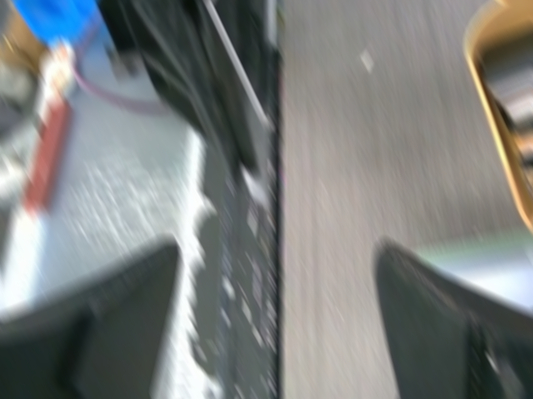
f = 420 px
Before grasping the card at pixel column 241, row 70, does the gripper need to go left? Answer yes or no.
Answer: Yes.
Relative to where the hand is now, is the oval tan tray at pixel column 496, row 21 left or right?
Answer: right
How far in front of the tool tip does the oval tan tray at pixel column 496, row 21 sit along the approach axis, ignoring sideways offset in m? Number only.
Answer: 0.209
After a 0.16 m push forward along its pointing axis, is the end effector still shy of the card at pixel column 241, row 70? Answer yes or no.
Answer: No.
